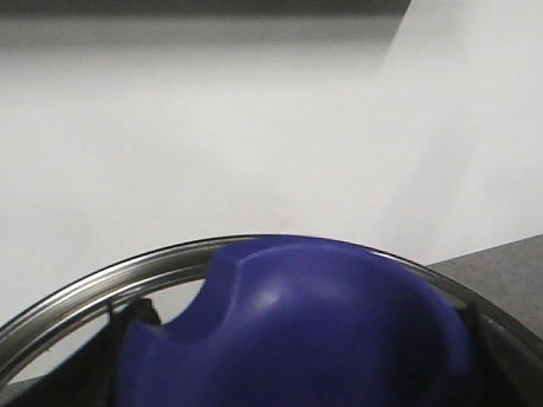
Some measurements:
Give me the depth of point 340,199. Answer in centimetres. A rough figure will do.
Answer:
54 cm.
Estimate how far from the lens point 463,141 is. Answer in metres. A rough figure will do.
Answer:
0.58 m.
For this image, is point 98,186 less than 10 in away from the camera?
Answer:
No.
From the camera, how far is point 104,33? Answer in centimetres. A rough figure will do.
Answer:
38 cm.
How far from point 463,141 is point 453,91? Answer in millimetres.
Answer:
61 mm.
